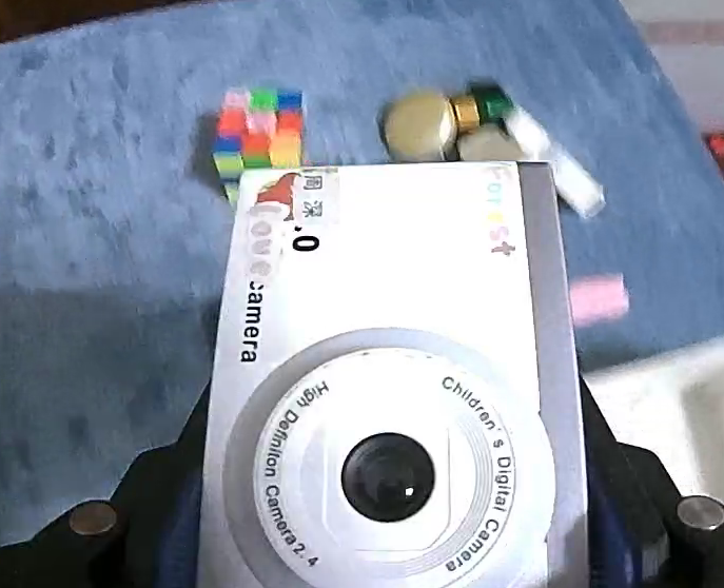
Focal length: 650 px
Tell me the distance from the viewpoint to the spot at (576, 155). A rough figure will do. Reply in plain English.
It's about 452 mm away.
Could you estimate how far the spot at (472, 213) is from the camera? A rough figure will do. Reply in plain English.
101 mm from the camera.
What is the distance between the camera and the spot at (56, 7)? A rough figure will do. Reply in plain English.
It's 1386 mm away.
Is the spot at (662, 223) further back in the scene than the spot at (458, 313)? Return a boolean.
true
